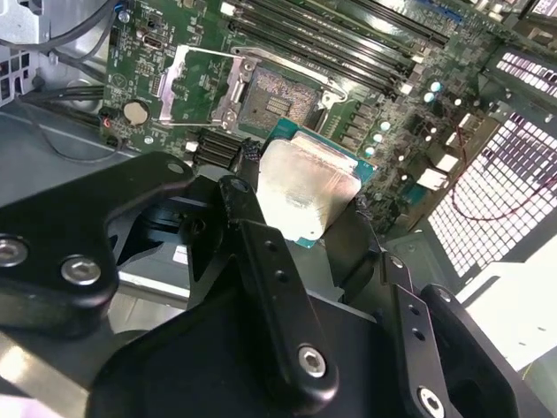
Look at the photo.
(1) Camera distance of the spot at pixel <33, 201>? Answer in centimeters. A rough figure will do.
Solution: 7 centimeters
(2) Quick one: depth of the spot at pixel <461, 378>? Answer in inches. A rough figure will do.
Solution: 4 inches
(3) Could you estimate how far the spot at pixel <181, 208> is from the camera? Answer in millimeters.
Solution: 101 millimeters
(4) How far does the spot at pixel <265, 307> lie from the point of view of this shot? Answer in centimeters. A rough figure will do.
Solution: 7 centimeters
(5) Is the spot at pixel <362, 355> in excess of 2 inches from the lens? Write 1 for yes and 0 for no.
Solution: 1
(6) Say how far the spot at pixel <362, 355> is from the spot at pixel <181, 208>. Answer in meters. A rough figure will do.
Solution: 0.06 meters
